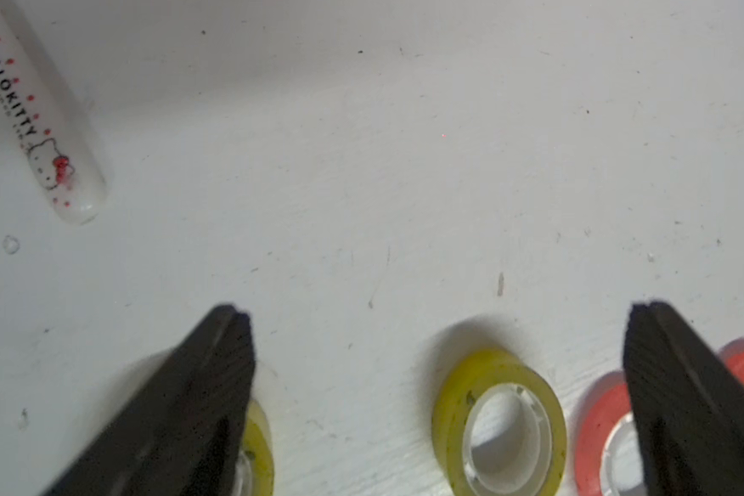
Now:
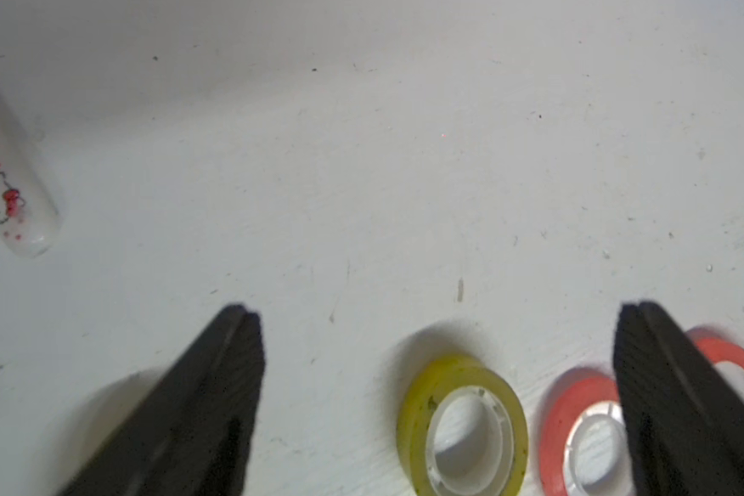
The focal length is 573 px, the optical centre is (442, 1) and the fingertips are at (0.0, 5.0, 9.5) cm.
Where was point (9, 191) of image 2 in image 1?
[59, 158]
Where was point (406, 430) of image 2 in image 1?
[442, 423]
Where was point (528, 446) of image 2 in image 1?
[566, 447]
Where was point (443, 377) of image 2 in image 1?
[482, 372]
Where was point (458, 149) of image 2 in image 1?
[502, 140]
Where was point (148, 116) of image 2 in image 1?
[195, 91]
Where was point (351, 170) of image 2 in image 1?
[394, 156]
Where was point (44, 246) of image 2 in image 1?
[91, 214]
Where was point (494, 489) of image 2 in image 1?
[531, 489]
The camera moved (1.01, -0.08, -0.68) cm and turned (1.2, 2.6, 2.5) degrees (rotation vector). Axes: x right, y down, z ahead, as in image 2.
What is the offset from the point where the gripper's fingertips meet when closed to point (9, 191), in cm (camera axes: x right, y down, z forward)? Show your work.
Match in image 1: (59, 158)
Lens distortion: small
With the camera's turn undone = (59, 158) rotated by (-1.2, -2.6, -2.5) degrees = (25, 194)
Shift in x = 25 - 9 = 16 px
Pixels from centre = 25 - 442 = -417 px
Depth = (focal length * move right - pixels from centre * move ahead) / shift = (573 * 1.01 - (-417) * (-0.68)) / 16 = (578.73 - 283.56) / 16 = 295.17 / 16 = 18.4 cm
Right of the camera ~ -13.9 cm
Down from the camera ~ 5.7 cm
Offset = (right, down, depth) - fingertips = (-13.9, 5.7, 18.4) - (0.0, 5.0, 9.5) = (-13.9, 0.7, 8.9) cm
Is that point where the fingertips would close? no
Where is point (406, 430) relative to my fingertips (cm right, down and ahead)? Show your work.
Match in image 1: (442, 423)
Lens distortion: small
With the camera's turn undone = (442, 423) rotated by (-1.2, -2.6, -2.5) degrees = (435, 442)
Shift in x = 435 - 406 = 29 px
Pixels from centre = 435 - 442 = -7 px
Depth = (focal length * move right - pixels from centre * move ahead) / shift = (573 * 1.01 - (-7) * (-0.68)) / 29 = (578.73 - 4.76) / 29 = 573.97 / 29 = 19.8 cm
Right of the camera ~ -1.3 cm
Down from the camera ~ 13.9 cm
Offset = (right, down, depth) - fingertips = (-1.3, 13.9, 19.8) - (0.0, 5.0, 9.5) = (-1.3, 8.9, 10.3) cm
Is that point where the fingertips would close? no
